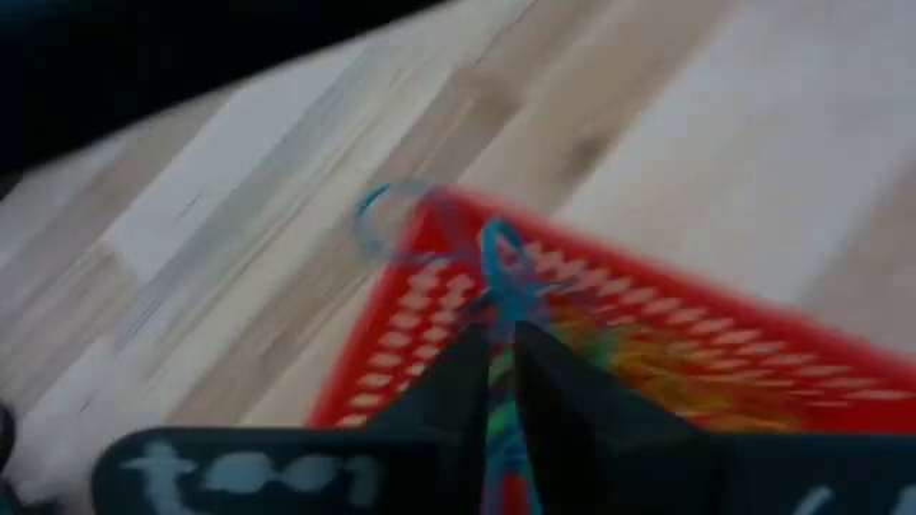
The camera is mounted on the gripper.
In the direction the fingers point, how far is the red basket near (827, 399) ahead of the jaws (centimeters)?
3.5 cm
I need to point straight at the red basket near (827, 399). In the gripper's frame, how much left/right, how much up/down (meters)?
0.115 m to the right and 0.042 m down
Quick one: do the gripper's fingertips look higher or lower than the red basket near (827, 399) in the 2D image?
higher
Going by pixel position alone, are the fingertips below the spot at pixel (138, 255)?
yes
